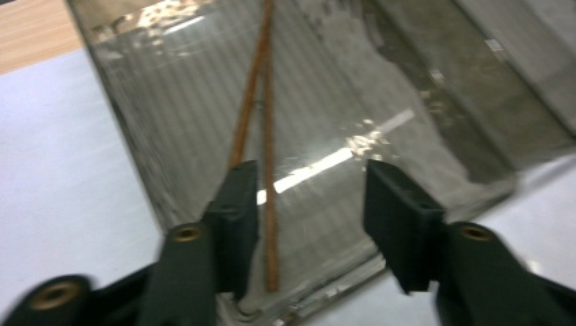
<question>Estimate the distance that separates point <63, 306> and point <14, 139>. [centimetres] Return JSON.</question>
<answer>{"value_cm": 22.6}</answer>
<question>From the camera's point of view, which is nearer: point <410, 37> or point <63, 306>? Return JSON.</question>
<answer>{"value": "point <63, 306>"}</answer>
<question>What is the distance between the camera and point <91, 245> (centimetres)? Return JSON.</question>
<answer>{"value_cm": 18.9}</answer>
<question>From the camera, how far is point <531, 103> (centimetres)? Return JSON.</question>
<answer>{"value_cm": 15.2}</answer>
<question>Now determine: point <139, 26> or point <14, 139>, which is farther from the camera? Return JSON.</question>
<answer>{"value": "point <139, 26>"}</answer>
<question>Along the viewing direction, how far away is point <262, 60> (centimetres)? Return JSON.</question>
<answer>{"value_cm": 23.6}</answer>
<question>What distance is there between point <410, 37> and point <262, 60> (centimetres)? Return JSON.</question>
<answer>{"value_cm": 11.1}</answer>
